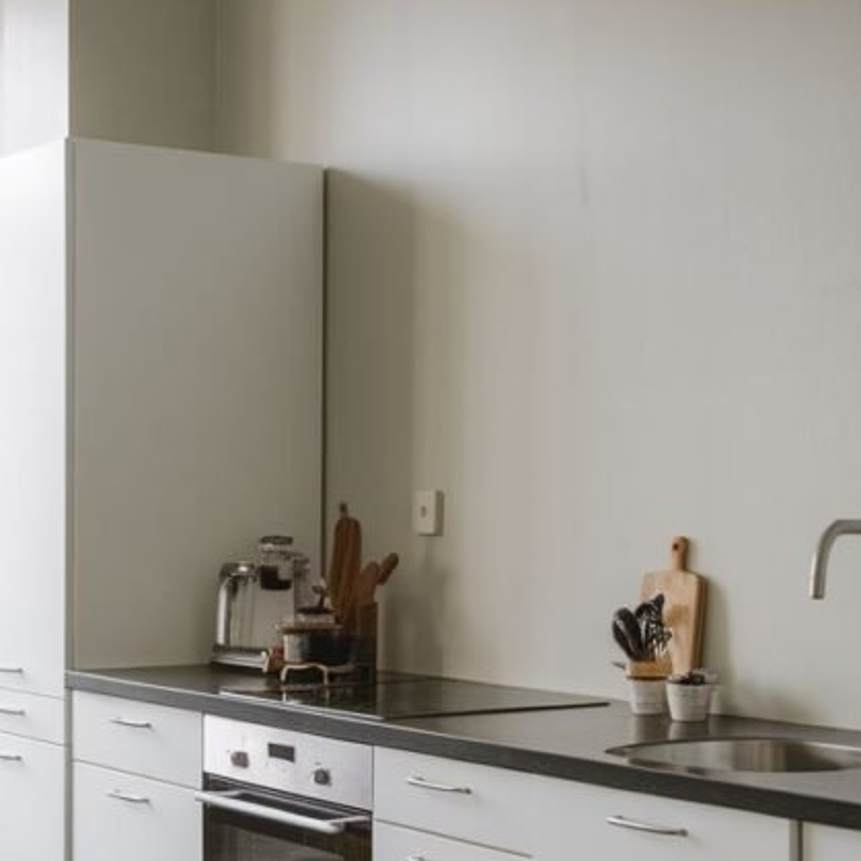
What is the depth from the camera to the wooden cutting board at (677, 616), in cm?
328.1
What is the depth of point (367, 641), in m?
3.961
